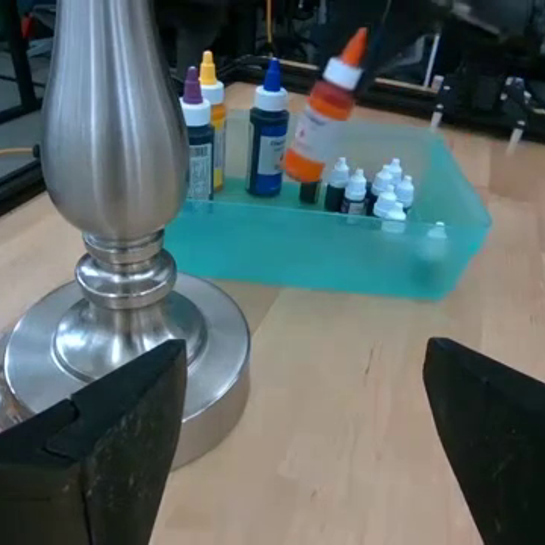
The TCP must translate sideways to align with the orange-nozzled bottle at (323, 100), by 2 centimeters to the right.
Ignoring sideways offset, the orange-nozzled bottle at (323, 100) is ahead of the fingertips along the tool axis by 18 centimeters.
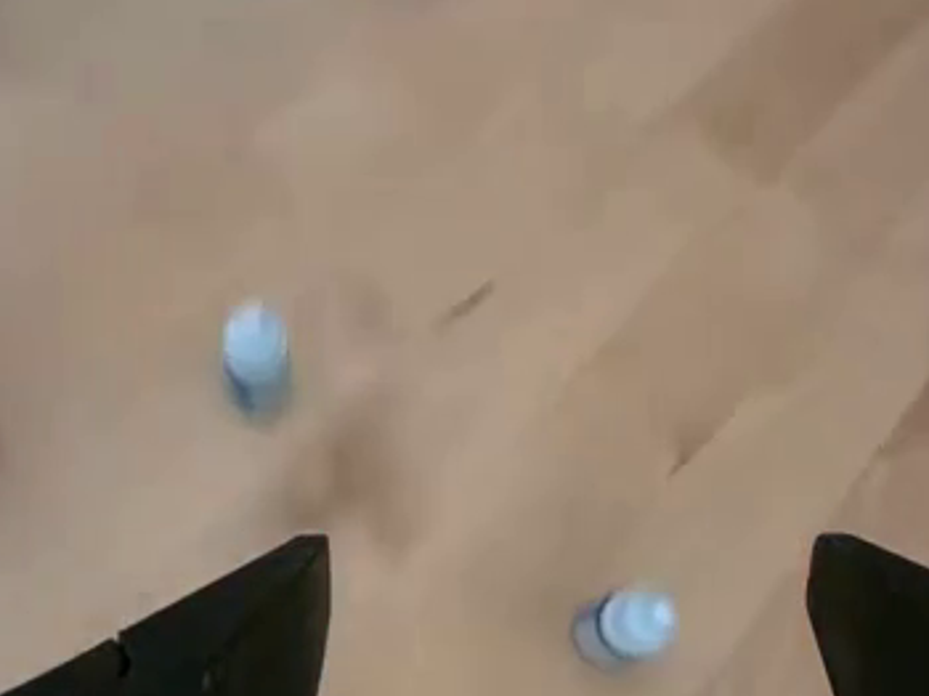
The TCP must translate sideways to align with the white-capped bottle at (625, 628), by 3 centimeters to the right.
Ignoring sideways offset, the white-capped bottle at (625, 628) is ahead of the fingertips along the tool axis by 10 centimeters.
